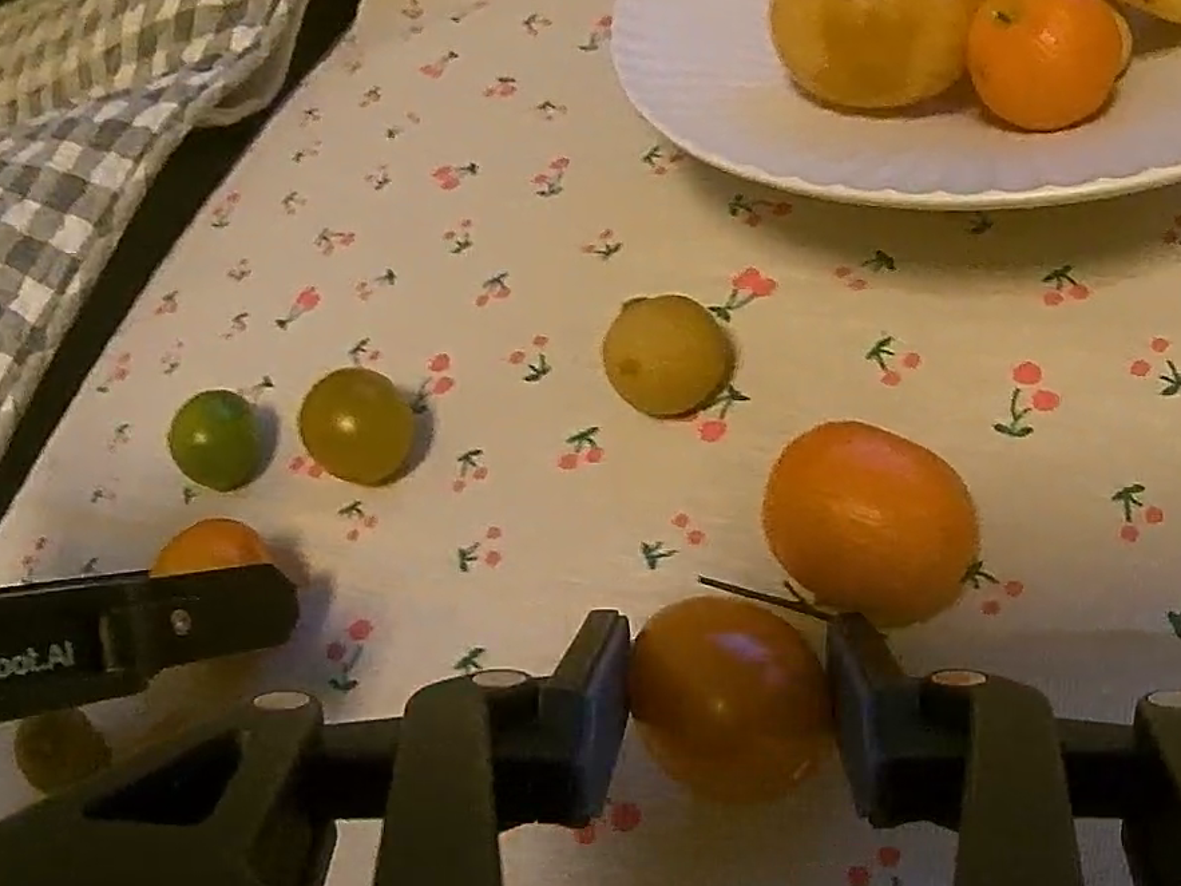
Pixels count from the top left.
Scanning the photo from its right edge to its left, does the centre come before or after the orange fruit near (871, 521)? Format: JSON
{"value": "after"}
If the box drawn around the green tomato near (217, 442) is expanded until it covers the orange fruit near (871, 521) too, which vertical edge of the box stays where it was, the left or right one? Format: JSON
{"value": "left"}
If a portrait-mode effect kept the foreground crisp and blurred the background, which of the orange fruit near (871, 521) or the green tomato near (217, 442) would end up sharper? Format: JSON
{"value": "the orange fruit"}
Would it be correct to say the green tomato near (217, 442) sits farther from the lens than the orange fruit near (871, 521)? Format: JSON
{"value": "yes"}
